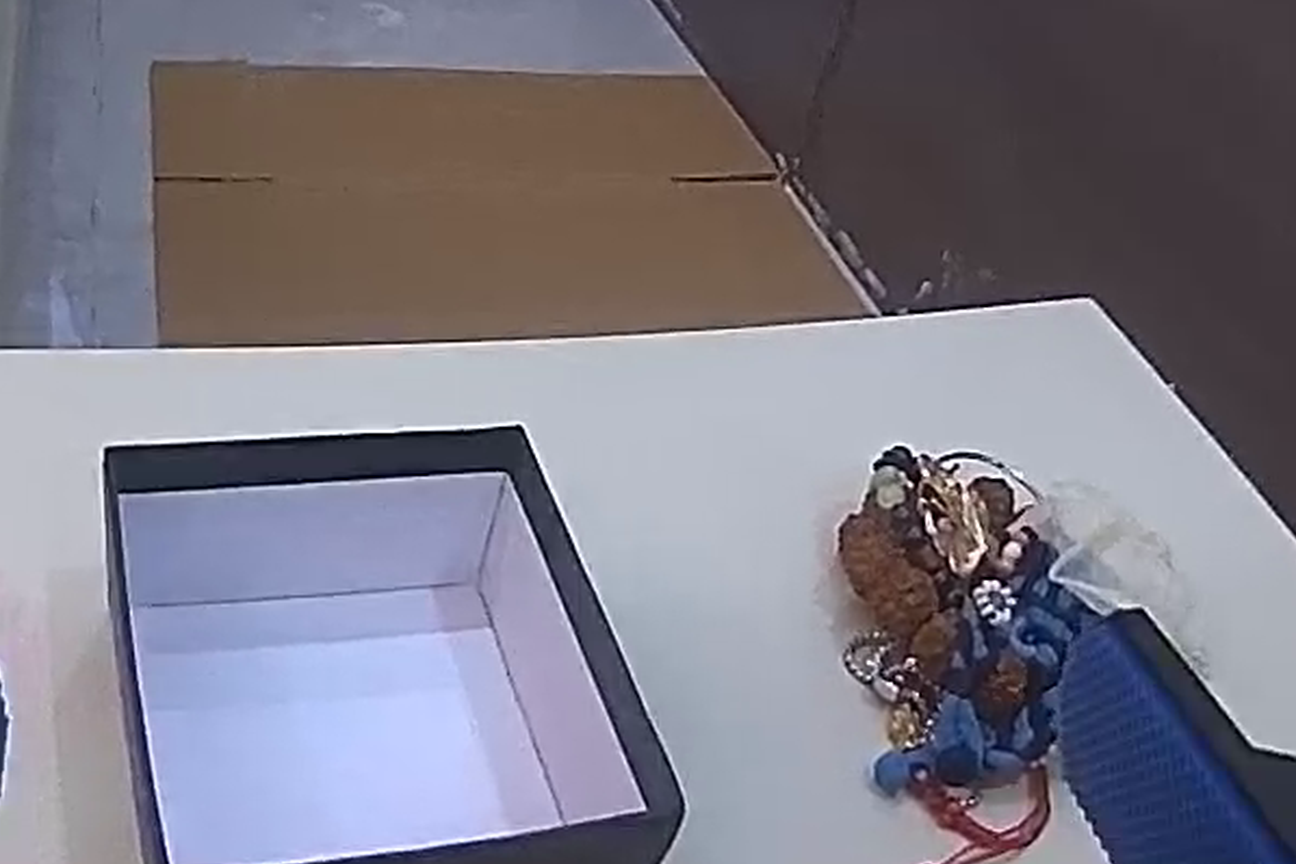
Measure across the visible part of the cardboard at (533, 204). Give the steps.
Real size ~ 68.3 cm
Endpoints: (154, 204), (796, 204)
Size in pixels = 796 - 154 = 642 px
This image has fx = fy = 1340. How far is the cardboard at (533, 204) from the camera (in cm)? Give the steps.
Distance from the camera = focal length * real size / size in pixels = 1340 * 68.3 / 642 = 142.6 cm
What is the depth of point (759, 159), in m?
1.527
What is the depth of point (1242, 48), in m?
0.850
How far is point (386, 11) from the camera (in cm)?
167.9
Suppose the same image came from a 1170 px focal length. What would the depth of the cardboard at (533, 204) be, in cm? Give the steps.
Distance from the camera = focal length * real size / size in pixels = 1170 * 68.3 / 642 = 124.5 cm
